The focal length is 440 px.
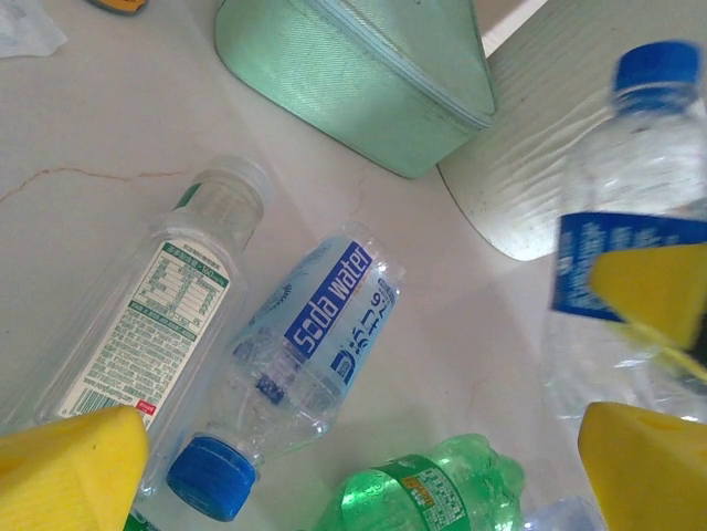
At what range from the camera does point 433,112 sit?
335mm

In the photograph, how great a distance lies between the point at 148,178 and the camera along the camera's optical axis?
9.41 inches

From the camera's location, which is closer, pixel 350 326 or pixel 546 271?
pixel 350 326

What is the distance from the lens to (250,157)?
0.293 meters

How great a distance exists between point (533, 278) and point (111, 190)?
1.433ft

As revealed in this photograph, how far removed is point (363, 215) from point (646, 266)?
8.93 inches

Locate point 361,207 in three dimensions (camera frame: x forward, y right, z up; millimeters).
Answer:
(349, 6, 46)

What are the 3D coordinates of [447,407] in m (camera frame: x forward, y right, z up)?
(0.323, 0.070, -0.106)

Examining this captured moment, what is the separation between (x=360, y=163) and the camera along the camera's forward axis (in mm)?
373

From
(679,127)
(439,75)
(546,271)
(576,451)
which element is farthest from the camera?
(546,271)

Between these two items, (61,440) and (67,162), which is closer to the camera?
(61,440)

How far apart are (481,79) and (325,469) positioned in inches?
13.28

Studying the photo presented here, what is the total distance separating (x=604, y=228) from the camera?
162mm

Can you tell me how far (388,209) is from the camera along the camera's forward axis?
0.372 metres

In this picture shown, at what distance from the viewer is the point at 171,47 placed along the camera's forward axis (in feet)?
0.941

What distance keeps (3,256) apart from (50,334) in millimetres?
39

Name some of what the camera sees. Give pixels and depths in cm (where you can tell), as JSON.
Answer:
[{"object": "clear soda water bottle", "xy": [320, 326]}, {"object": "green bottle", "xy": [436, 487], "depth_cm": 21.1}, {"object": "white label", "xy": [166, 315], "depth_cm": 15.7}]

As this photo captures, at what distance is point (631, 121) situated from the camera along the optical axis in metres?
0.173
